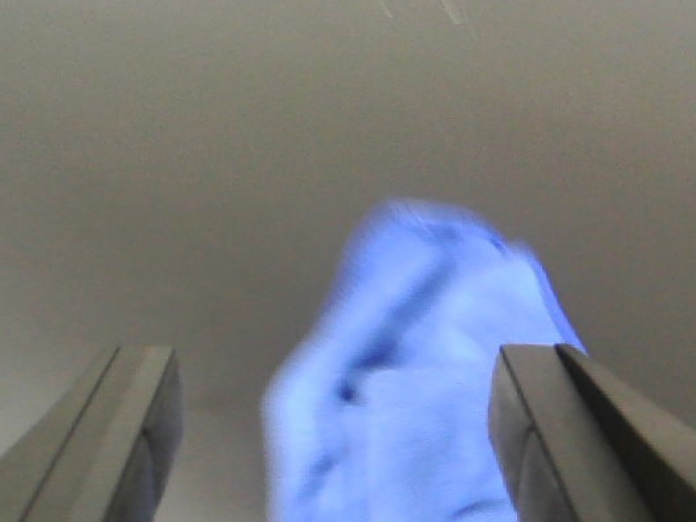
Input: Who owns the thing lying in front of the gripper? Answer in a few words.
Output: Can't tell from the photo.
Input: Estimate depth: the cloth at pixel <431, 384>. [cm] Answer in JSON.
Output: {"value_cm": 27.5}
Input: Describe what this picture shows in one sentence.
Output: A blurry close-up shows a crumpled blue cloth on a plain grey-brown surface, with two dark gripper fingers at the lower left and lower right.
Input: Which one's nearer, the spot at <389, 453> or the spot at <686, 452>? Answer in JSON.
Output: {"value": "spot at <686, 452>"}
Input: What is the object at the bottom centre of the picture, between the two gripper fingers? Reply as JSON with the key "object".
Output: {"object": "crumpled blue cloth"}
